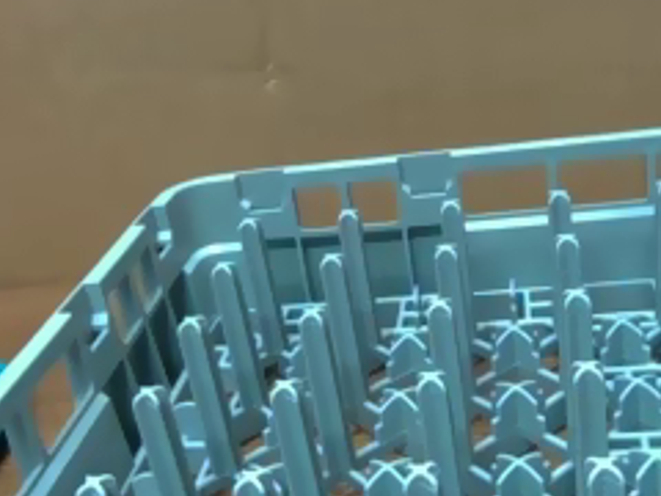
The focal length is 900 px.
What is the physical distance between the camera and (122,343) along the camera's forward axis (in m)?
0.411

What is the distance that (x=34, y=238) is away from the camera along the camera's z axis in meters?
0.672

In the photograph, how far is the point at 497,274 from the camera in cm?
50.0

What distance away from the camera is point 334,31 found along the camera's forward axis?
1.884ft

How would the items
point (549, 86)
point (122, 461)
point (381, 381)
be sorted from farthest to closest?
1. point (549, 86)
2. point (381, 381)
3. point (122, 461)

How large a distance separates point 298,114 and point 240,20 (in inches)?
2.77

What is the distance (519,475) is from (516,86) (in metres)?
0.299

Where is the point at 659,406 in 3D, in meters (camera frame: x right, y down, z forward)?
(0.152, 0.073, 0.404)

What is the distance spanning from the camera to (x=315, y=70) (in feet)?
1.924

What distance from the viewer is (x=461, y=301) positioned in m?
0.459

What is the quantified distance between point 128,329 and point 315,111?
23.5cm

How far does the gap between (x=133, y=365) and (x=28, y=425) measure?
0.086m

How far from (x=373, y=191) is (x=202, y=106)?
158 millimetres

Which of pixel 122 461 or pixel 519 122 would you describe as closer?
pixel 122 461

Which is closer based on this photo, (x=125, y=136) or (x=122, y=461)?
(x=122, y=461)

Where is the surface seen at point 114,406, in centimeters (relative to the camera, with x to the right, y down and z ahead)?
(-9.5, 7.0, 39.6)

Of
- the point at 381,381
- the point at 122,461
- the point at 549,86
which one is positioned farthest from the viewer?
the point at 549,86

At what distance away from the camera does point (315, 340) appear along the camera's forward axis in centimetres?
38.4

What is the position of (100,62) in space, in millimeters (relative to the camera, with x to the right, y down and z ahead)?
(-153, -124, 606)

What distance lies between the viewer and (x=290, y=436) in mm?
318

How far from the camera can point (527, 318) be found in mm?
495

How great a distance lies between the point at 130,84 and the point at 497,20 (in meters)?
0.246
